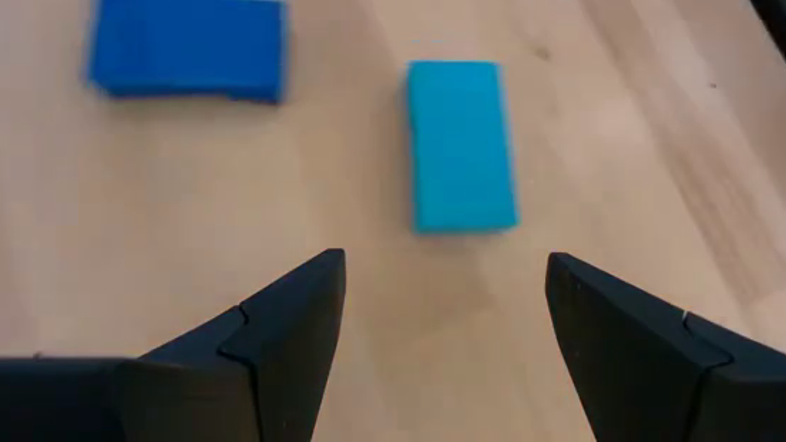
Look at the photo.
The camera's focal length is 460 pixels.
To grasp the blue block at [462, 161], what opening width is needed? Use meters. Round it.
Just about 0.03 meters.
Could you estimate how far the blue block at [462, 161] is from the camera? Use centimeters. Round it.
Around 16 centimeters.
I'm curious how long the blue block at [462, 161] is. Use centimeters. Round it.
I'd put the blue block at [462, 161] at 6 centimeters.
